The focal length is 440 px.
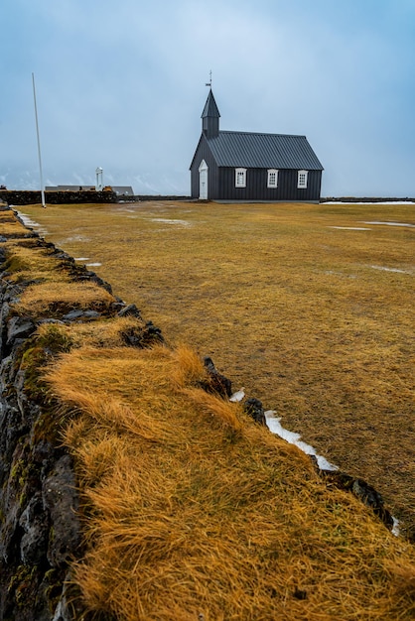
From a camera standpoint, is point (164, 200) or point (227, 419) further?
point (164, 200)

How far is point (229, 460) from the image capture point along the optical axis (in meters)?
2.20

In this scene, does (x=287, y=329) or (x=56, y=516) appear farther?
(x=287, y=329)

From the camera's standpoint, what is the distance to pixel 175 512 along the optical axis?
1846 mm

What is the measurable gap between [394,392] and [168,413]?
244 centimetres

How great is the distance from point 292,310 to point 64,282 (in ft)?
10.6

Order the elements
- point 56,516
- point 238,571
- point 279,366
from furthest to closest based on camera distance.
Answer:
point 279,366, point 56,516, point 238,571

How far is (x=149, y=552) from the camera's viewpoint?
167cm

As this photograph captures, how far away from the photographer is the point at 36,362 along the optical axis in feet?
10.5

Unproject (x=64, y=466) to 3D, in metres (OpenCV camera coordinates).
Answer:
(-0.70, 0.76, 2.17)

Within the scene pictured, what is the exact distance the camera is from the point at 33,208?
3017cm

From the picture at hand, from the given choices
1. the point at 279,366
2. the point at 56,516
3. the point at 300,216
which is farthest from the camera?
the point at 300,216

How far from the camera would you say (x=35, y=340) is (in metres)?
3.62

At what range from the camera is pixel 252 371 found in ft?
14.9

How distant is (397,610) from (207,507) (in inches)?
30.2

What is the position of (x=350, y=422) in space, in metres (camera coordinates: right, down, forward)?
(1.16, 0.91, 3.61)

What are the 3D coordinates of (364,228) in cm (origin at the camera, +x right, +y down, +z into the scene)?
(692, -360, 1956)

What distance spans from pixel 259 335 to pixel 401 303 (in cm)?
285

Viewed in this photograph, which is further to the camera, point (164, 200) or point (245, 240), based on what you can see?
point (164, 200)

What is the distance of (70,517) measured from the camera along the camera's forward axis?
1877 millimetres

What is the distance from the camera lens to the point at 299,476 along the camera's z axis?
6.91 ft

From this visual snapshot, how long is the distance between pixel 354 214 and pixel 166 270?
23810 millimetres

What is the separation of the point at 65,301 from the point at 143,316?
1678 millimetres
